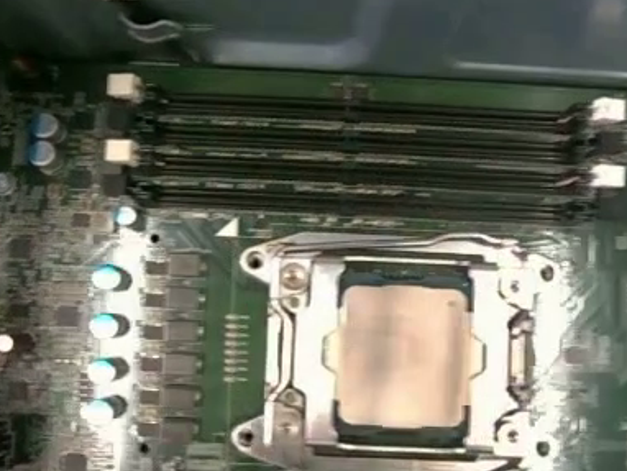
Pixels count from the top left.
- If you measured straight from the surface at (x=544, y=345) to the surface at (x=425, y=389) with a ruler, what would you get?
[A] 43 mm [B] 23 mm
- [A]
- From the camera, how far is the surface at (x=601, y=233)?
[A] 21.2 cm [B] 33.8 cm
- [A]
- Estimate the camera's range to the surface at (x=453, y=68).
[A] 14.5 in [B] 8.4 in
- [B]
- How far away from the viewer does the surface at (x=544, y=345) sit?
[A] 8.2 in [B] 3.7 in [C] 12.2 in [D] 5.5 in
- [A]
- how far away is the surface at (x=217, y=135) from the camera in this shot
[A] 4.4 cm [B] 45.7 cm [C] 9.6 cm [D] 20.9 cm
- [D]
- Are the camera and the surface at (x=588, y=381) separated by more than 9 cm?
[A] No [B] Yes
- [B]
